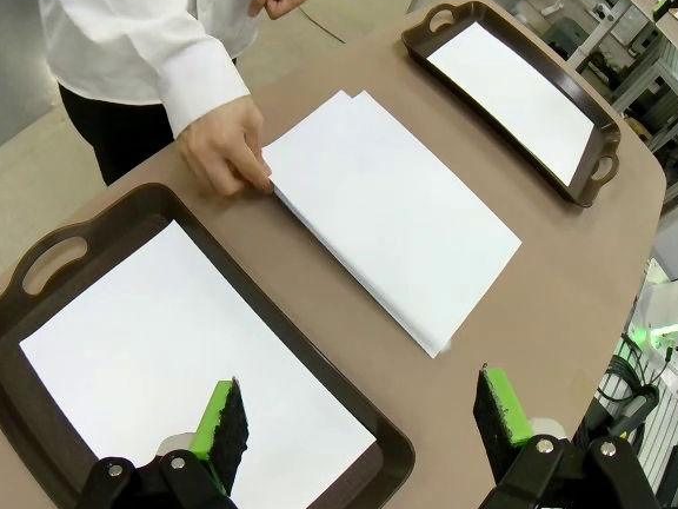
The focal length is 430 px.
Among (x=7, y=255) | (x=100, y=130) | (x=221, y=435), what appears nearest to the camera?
(x=221, y=435)

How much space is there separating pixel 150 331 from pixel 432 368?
0.29m

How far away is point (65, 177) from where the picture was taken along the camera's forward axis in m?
1.29

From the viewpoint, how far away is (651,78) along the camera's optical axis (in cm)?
151.2

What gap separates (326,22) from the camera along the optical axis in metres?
1.90

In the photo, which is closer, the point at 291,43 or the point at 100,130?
the point at 100,130

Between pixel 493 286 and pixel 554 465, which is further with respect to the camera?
pixel 493 286

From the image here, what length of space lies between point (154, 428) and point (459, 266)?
0.37 m

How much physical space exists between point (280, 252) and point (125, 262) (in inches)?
6.36

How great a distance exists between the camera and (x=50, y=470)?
11.53 inches

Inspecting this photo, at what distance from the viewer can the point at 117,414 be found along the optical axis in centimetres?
33.5

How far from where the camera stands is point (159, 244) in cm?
40.6

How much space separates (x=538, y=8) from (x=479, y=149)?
9.803ft

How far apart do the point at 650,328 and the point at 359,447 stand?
2.330ft

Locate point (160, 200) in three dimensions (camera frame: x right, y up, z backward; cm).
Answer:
(-18.3, 5.5, -41.0)

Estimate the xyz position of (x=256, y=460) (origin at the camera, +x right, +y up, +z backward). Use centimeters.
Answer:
(-7.6, -18.9, -35.5)

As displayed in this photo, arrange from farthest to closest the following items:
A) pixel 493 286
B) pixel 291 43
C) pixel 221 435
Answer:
pixel 291 43, pixel 493 286, pixel 221 435

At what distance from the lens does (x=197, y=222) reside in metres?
0.40

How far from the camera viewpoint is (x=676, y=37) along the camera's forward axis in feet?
4.34

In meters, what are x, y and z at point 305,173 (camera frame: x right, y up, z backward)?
(-0.039, 0.093, -0.484)

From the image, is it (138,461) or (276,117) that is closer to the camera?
(138,461)

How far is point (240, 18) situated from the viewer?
0.57 metres

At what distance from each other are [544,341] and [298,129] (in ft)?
1.33
